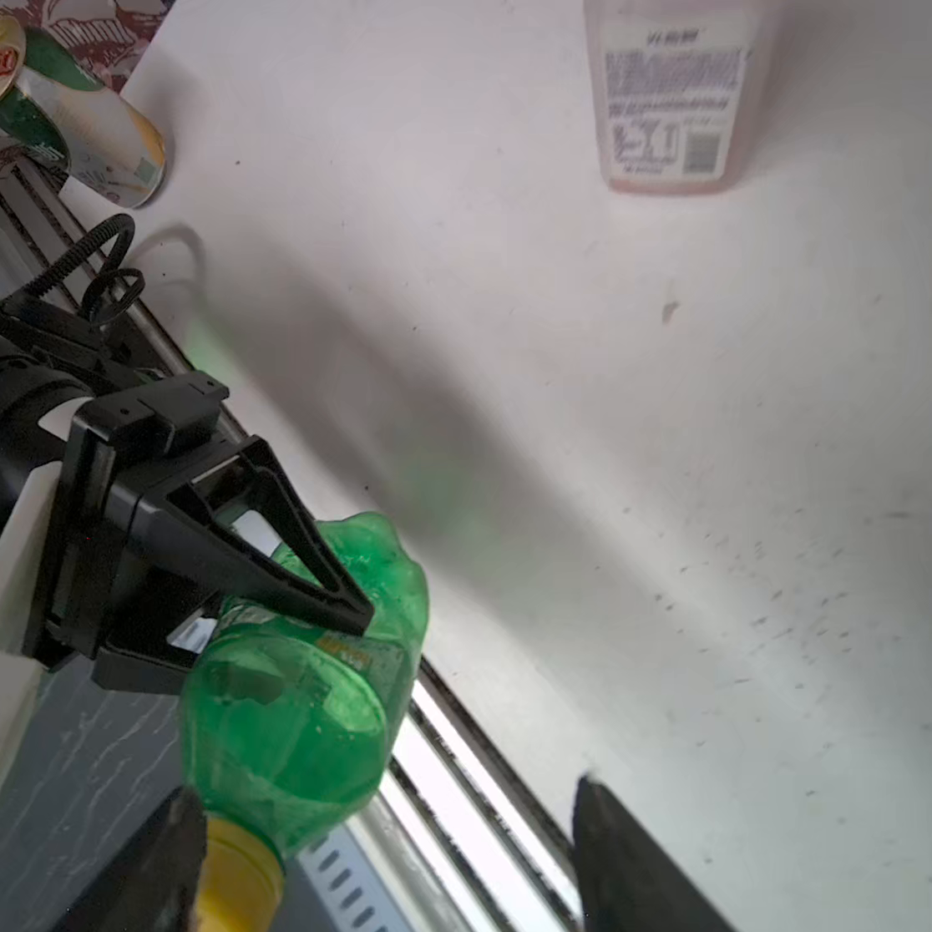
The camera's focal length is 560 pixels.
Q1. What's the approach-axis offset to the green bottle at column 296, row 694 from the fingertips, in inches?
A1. about 2 in

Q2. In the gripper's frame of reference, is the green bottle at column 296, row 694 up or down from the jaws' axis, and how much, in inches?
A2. down by 1 in

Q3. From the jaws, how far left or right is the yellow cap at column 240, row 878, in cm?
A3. left by 3 cm

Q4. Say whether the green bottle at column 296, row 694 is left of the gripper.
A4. yes

